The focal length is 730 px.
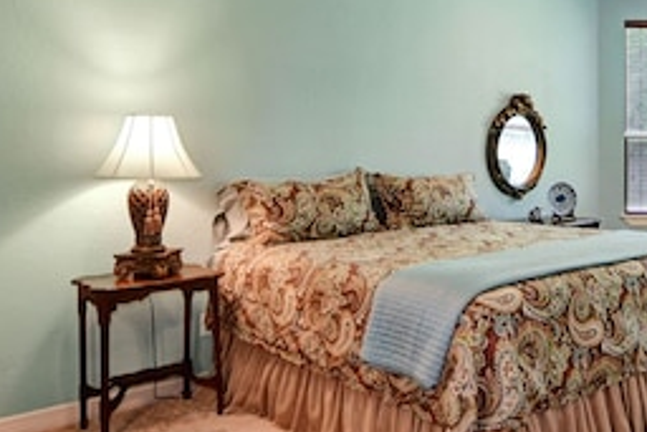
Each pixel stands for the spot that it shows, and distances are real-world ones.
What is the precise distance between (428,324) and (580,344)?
24.0 inches

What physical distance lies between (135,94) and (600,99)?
4.02 m

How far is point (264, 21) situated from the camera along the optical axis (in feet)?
13.3

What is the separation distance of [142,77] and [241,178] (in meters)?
0.73

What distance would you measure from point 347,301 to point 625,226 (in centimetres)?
383

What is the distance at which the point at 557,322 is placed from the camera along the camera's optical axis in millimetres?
2656

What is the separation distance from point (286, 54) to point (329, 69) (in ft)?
1.02

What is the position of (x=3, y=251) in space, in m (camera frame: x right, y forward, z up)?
(-1.33, 3.43, -0.12)

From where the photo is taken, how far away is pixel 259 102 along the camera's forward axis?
408cm

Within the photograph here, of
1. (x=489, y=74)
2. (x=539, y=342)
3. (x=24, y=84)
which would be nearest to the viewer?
(x=539, y=342)

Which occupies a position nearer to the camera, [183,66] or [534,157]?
[183,66]

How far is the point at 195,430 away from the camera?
347 centimetres

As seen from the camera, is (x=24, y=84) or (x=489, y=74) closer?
(x=24, y=84)

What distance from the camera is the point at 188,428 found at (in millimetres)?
3507

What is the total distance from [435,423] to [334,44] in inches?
98.5

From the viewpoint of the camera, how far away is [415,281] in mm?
2768

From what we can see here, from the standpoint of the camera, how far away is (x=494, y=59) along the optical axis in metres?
5.21

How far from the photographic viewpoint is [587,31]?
584cm

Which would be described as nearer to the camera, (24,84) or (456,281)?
(456,281)

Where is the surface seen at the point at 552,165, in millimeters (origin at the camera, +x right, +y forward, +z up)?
(1846, 5678, 408)

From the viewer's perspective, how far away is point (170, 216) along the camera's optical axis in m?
3.83

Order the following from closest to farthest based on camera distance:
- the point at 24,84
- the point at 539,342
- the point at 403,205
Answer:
the point at 539,342 → the point at 24,84 → the point at 403,205

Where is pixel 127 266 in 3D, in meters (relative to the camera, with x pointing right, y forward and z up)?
(-0.82, 3.42, -0.20)
